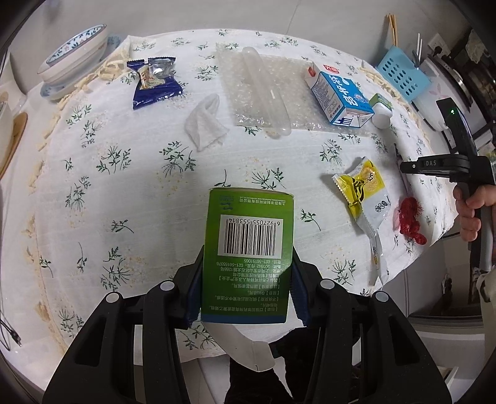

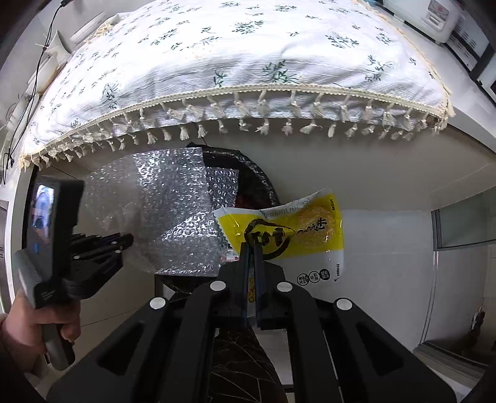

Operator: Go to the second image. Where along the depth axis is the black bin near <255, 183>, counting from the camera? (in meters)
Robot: about 0.356 m
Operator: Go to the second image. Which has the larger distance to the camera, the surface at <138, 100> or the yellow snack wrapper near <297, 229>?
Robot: the surface at <138, 100>
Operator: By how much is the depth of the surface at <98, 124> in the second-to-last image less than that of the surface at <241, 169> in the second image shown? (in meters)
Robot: 0.178 m
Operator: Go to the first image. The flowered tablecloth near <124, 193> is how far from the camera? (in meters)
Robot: about 0.166 m
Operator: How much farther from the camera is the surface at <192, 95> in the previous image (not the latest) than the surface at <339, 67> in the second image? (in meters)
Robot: 0.080 m
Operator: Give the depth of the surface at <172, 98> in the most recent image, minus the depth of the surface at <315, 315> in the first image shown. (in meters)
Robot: 0.117 m
